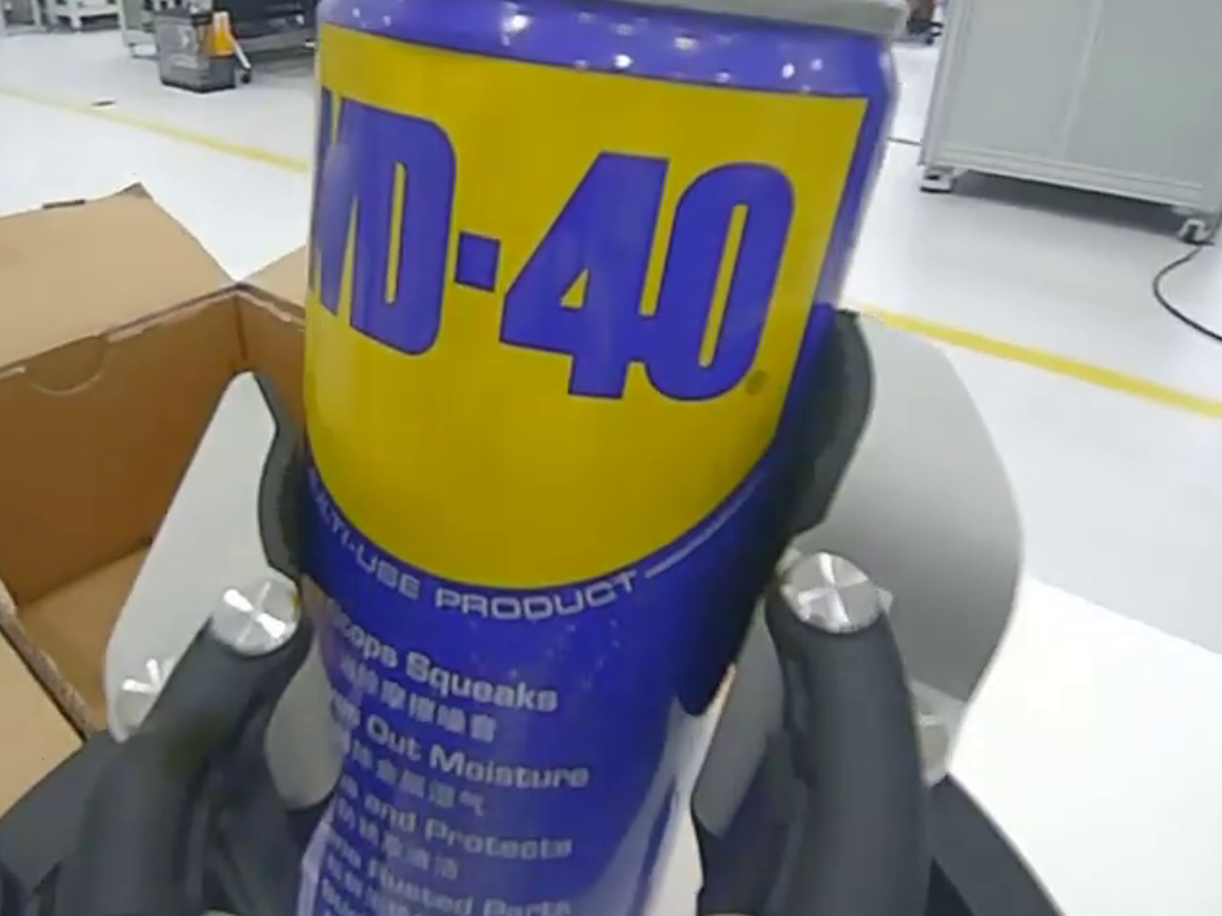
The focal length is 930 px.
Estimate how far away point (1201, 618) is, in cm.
139.6
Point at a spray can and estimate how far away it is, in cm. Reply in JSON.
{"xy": [609, 79], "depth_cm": 7.6}
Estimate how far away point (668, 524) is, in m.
0.10
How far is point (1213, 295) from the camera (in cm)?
246.0
